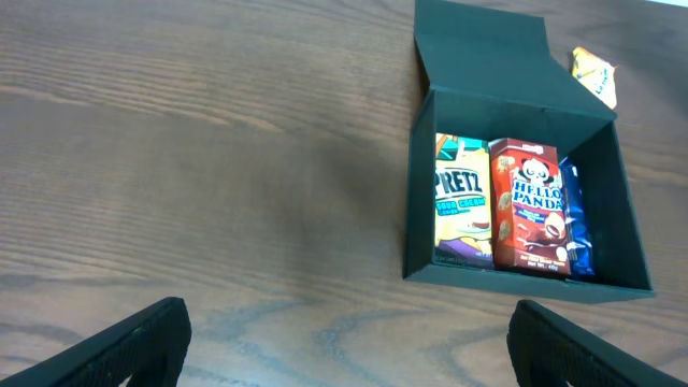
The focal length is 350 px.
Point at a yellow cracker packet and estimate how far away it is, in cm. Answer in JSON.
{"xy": [593, 70], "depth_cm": 46.4}
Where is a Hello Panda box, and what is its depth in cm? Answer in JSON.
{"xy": [529, 227], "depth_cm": 33.5}
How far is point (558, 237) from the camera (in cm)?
33.6
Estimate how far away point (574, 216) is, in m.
0.370
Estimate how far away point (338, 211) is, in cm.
37.4
